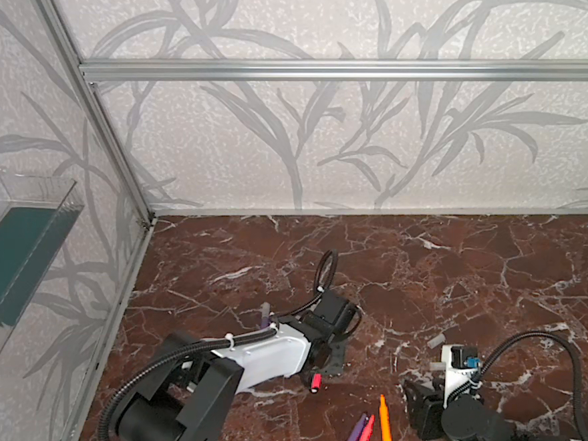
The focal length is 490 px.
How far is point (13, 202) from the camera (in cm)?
80.8
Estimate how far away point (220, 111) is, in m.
1.056
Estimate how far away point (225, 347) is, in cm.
54.9
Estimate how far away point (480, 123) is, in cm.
109.3
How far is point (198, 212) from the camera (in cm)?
126.3
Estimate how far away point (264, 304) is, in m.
1.056
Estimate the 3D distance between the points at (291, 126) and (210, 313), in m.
0.445
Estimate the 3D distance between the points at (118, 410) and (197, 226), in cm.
77.3
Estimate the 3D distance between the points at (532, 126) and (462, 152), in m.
0.162
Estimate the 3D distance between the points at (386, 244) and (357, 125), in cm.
28.6
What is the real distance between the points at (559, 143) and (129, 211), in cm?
104.5
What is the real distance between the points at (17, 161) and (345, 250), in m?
0.656
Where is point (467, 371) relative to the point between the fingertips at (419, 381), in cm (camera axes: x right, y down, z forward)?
5.4, -4.4, -11.3
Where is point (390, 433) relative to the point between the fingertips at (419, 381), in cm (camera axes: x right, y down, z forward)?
-4.3, 11.0, 6.5
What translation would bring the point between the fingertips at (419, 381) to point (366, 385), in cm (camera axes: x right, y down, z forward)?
-8.5, 4.2, 13.3
